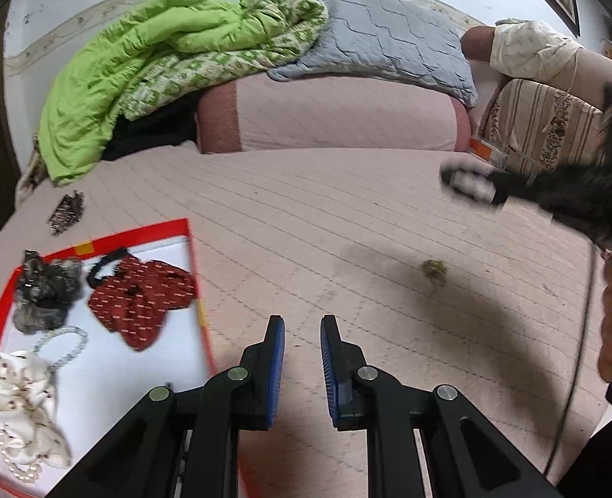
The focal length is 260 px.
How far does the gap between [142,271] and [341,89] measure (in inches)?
23.42

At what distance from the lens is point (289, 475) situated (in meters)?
0.108

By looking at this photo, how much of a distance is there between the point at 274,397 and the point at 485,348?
0.670 ft

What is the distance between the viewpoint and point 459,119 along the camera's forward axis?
0.642m

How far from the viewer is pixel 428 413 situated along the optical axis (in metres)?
0.059

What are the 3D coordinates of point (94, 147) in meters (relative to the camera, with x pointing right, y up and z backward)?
(-0.496, 0.244, -0.426)

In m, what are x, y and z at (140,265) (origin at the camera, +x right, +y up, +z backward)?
(-0.143, -0.013, -0.191)

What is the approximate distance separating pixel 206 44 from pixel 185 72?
0.293 feet

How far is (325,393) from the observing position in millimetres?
155

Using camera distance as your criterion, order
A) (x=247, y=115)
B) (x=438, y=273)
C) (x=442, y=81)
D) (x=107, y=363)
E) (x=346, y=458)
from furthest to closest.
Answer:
1. (x=442, y=81)
2. (x=247, y=115)
3. (x=438, y=273)
4. (x=107, y=363)
5. (x=346, y=458)

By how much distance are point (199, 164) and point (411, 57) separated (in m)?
0.638

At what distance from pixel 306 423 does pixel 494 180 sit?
0.221 meters

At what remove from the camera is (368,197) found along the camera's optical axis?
0.376 metres

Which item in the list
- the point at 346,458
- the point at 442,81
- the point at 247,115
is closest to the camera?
the point at 346,458

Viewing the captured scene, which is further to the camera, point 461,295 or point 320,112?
point 320,112

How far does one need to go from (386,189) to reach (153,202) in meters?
0.373

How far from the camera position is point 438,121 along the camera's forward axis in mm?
625

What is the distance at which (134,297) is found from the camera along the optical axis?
15.9 cm

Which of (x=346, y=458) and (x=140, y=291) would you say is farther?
(x=140, y=291)

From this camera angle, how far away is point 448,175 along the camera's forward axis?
16.9 cm

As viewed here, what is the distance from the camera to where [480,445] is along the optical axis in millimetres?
41

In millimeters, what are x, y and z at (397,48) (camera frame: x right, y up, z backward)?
(253, 559, -530)

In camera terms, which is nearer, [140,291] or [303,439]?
[303,439]
